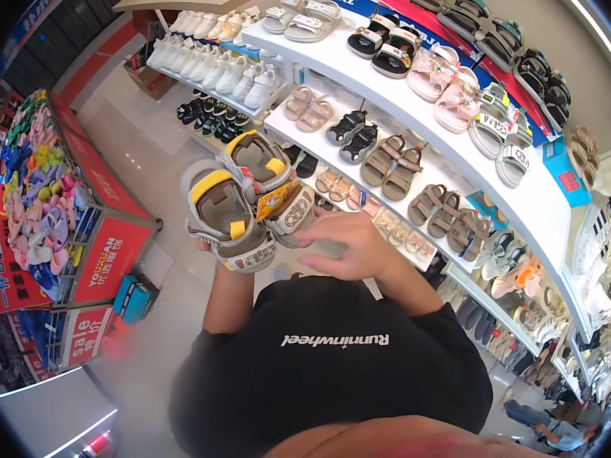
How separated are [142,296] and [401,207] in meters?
1.772

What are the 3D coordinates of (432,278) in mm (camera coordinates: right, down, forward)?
(739, 287, 1202)

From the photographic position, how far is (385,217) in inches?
43.79

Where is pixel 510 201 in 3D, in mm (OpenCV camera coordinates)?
(413, -55, 338)

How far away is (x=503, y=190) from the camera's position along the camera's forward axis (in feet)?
1.113

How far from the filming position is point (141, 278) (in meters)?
1.450

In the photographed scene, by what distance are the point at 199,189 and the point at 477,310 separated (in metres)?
1.674

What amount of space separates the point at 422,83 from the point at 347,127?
0.401 metres

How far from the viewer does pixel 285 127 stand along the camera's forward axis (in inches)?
31.01

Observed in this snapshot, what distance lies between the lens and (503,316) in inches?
35.16

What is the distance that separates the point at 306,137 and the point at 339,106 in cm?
19.8

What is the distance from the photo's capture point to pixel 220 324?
1.251 feet

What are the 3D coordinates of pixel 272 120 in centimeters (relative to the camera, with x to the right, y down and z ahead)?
(-12.2, -39.8, 79.0)

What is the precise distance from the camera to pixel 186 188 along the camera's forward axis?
249 millimetres

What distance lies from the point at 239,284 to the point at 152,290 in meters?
1.588

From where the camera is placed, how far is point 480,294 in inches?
35.79

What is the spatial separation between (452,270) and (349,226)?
89.6cm

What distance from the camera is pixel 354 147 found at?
73.1 centimetres
